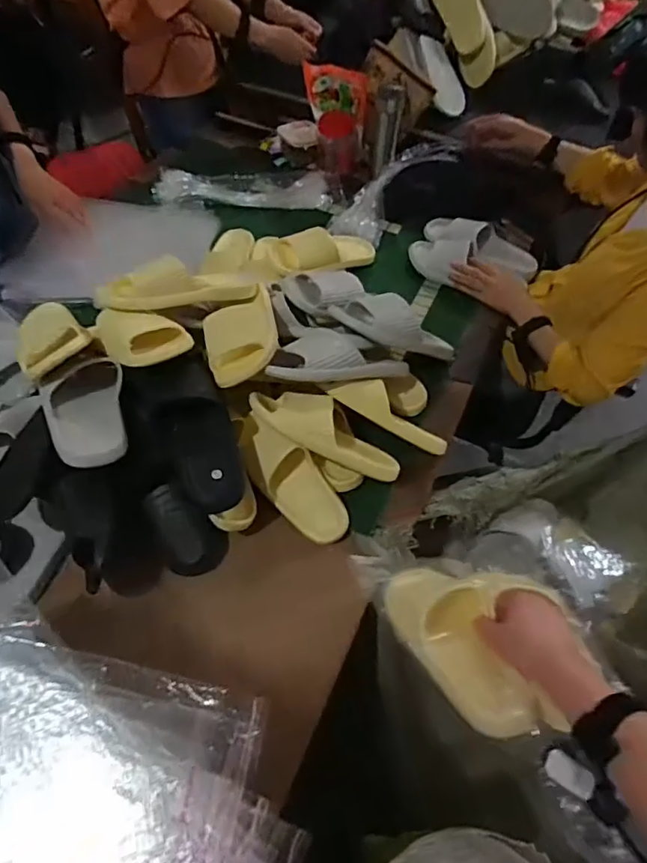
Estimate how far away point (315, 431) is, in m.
0.79
